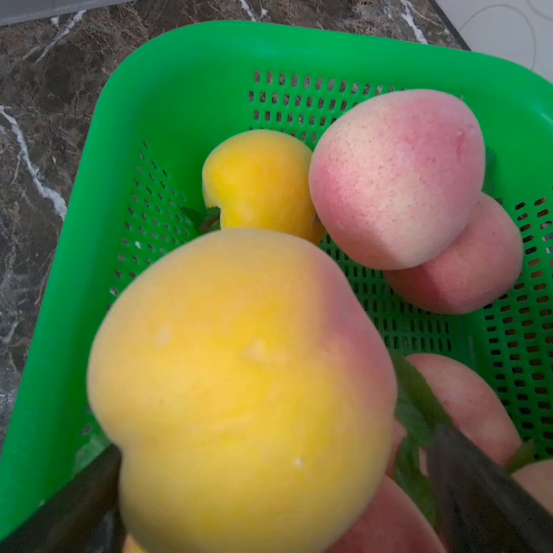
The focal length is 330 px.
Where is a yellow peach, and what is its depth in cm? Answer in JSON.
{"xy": [244, 387], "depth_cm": 6.4}
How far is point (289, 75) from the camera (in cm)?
19.0
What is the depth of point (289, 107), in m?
0.204
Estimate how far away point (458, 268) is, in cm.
17.5
